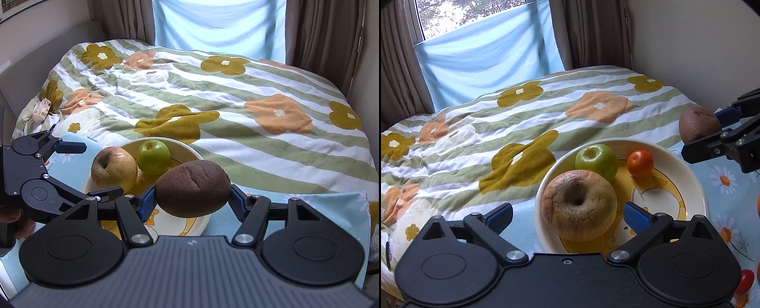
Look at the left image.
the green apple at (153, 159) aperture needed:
4.9 cm
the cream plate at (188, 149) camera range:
27.0 cm
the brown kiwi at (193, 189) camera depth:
11.4 cm
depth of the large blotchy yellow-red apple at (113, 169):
21.7 cm
